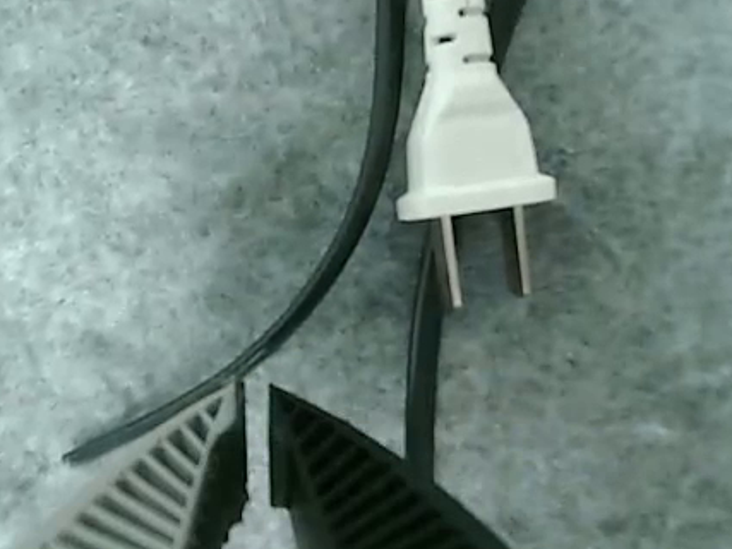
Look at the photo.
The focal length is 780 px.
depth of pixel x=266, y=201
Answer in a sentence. From the lens, pixel x=266, y=201 is about 11.8 cm away.
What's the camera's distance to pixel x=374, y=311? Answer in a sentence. From the viewpoint of this photo, pixel x=374, y=311 is 12.1 cm away.
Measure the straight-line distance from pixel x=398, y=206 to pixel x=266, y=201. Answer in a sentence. A straight line from pixel x=398, y=206 to pixel x=266, y=201 would be 2.0 cm long.
